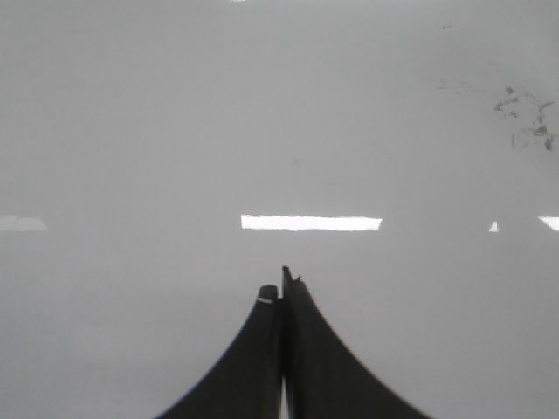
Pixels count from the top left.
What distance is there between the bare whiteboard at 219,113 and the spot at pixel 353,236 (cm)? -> 15.8 cm
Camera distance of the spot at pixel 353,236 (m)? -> 0.365 m
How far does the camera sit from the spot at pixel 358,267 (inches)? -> 14.2 in
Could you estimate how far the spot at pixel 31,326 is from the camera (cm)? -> 35.6 cm
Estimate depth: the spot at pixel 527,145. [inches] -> 14.7 in
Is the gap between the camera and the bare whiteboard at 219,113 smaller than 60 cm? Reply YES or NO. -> YES
